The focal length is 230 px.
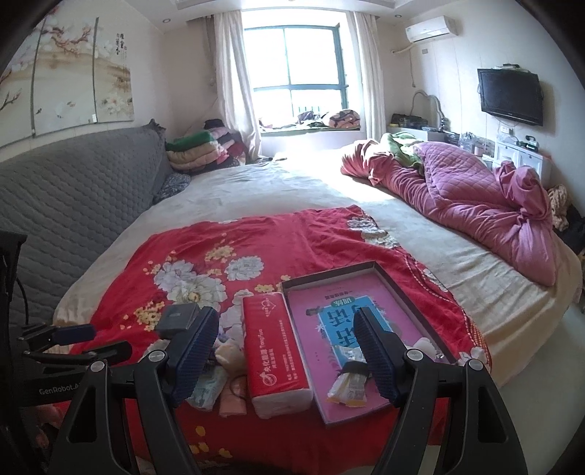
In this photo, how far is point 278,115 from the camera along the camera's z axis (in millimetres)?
3121

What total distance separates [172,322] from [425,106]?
3869 millimetres

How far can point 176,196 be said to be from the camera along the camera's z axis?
4.291ft

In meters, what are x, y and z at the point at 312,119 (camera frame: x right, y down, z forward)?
(0.362, -1.996, 3.028)

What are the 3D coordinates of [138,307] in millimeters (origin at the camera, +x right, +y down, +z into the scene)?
(-379, 144, 468)

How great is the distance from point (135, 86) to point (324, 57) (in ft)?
9.652

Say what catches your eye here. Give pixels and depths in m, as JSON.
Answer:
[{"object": "red tissue pack", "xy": [274, 350], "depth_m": 0.273}]

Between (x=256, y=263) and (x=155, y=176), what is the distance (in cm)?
132.0

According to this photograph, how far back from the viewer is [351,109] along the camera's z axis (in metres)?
2.646

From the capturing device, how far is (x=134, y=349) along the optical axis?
1.173 ft

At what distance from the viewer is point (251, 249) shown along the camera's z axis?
26.04 inches

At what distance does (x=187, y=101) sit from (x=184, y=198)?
6.698ft

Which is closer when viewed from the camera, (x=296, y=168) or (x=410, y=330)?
(x=410, y=330)

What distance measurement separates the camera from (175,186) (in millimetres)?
1438

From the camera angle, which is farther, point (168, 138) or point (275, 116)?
point (275, 116)

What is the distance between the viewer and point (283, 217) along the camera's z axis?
0.807 m

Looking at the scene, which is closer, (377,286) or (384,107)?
(377,286)

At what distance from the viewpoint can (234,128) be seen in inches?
94.40
